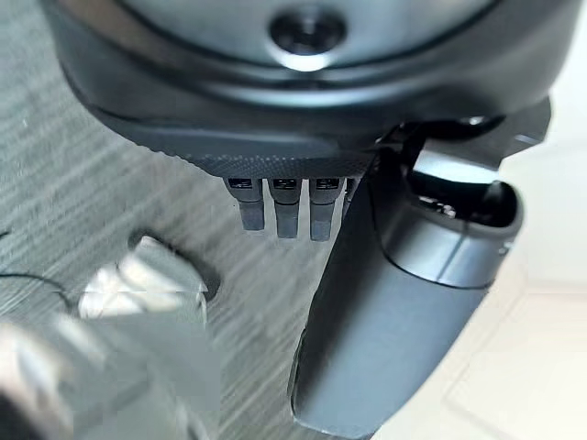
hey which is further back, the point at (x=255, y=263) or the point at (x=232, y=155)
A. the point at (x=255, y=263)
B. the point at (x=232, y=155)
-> A. the point at (x=255, y=263)
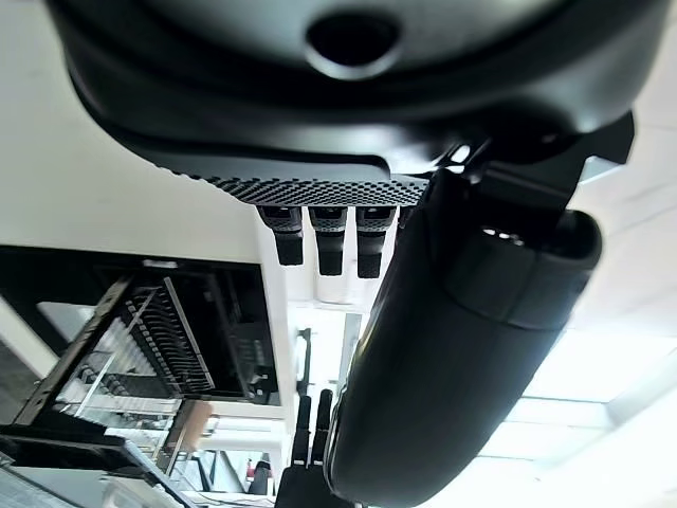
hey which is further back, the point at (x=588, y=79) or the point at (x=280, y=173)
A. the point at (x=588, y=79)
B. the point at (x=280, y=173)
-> B. the point at (x=280, y=173)
